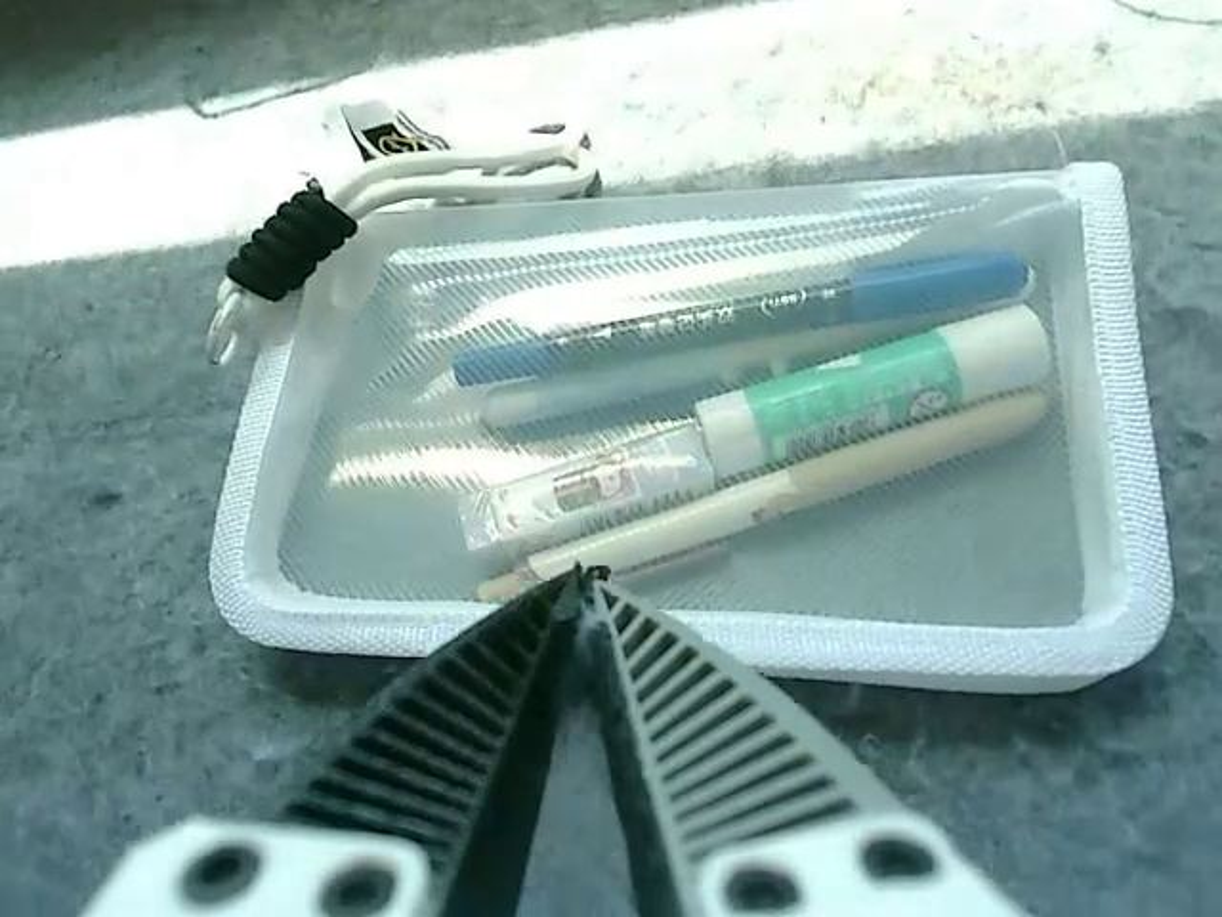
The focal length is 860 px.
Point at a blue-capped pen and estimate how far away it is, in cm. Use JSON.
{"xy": [969, 277], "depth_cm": 20.2}
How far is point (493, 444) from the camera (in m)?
0.229
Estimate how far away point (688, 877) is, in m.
0.077
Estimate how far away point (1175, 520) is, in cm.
19.5
